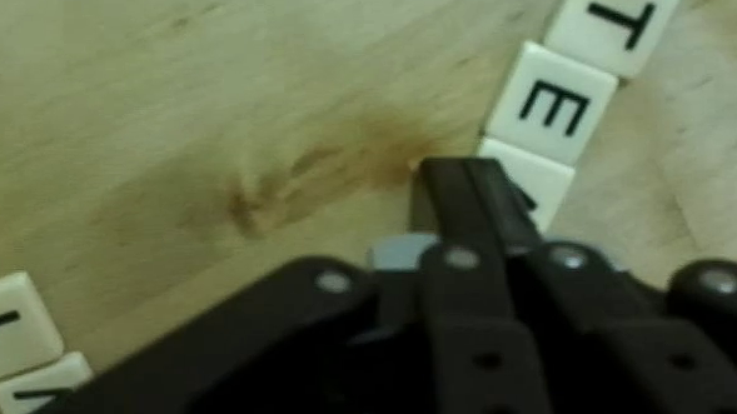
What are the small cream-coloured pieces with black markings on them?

They are letter tiles, like those from a word game.

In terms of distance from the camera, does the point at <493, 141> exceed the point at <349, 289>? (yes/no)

yes

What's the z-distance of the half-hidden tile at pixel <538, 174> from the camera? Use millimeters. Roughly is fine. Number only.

176

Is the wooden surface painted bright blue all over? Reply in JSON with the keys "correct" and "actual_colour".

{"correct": false, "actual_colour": "light tan wood with a brownish mark"}

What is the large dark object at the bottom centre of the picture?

It is a black mechanical gripper.

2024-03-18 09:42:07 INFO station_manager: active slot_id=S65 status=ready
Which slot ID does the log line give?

Slot S65

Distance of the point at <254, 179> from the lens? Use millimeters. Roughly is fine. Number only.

171

